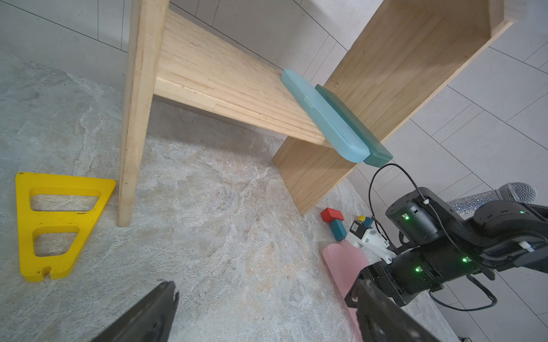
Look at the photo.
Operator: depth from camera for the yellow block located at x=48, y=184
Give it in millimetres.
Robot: 241 mm
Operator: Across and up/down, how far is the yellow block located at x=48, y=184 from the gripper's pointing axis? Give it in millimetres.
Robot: left: 274 mm, down: 25 mm
